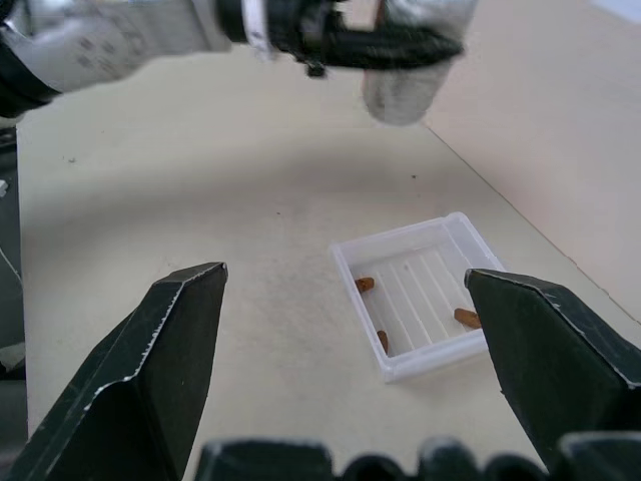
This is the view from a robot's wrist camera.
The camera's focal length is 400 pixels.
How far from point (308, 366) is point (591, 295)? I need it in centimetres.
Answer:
I get 21.0cm.
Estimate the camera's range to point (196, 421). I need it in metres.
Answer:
Around 0.078m.
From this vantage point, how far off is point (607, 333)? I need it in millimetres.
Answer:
Approximately 65mm.
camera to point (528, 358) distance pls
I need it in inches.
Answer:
About 3.0in.
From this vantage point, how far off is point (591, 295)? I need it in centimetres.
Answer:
I'd estimate 28.5cm.
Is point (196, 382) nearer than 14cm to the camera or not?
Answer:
Yes
